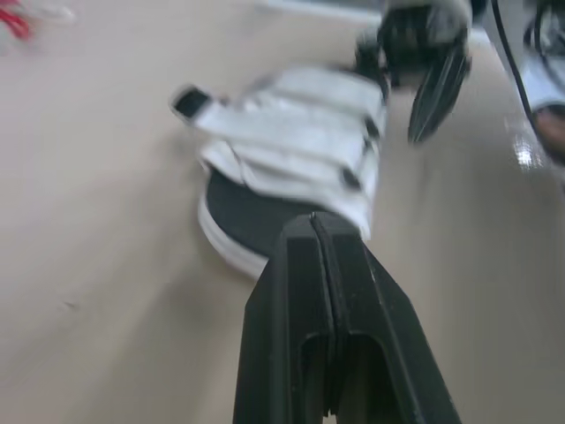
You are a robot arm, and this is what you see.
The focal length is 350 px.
> Give the depth of point (x=181, y=185) relative to the camera. (in millimeters) A rough figure will do.
Around 228 mm
> Roughly how much farther back than point (x=246, y=343) is point (x=281, y=171)? (in millimeters) A rough figure will do.
Around 118 mm
> Which one is more distant from the lens: point (x=305, y=272) or point (x=151, y=257)?
Point (x=151, y=257)
> Compute the depth of point (x=314, y=136) in camera coordinates. (in millimeters) A rough figure will do.
Around 195 mm
> Estimate the distance between the camera and point (x=226, y=162). (in millimeters) A rough figure will do.
Around 185 mm
